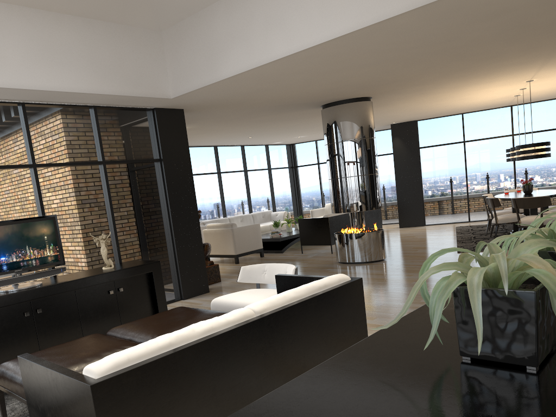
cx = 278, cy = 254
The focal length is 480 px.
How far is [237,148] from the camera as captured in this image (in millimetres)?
13229

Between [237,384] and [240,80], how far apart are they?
4.13 meters

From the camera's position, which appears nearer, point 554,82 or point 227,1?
point 227,1

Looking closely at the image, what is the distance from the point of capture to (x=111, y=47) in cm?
555

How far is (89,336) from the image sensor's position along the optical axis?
375 cm

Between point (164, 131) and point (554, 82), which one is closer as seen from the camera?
point (164, 131)

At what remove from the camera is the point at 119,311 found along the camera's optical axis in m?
5.58

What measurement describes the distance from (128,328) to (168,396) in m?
1.83

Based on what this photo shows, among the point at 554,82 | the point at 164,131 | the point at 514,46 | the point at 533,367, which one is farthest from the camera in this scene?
the point at 554,82

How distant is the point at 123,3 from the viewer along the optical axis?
529 centimetres

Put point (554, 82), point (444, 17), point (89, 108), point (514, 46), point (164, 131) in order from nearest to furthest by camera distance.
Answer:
point (444, 17), point (514, 46), point (89, 108), point (164, 131), point (554, 82)

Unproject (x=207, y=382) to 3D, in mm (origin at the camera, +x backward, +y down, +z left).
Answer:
(-2376, 635, 351)

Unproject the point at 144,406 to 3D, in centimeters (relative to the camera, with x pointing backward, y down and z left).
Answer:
(-212, 67, 59)

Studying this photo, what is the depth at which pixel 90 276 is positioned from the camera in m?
5.25

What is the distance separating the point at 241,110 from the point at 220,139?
12.5ft

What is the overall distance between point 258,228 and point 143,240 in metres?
4.03

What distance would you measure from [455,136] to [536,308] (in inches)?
487

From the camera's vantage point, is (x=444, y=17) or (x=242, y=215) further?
(x=242, y=215)

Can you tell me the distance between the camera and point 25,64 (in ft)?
15.9

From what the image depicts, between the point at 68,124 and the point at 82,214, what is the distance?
1101 mm

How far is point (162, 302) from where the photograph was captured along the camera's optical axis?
5.90m

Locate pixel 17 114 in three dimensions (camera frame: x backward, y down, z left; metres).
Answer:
(-5.41, -1.58, 2.94)

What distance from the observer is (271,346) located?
8.90ft
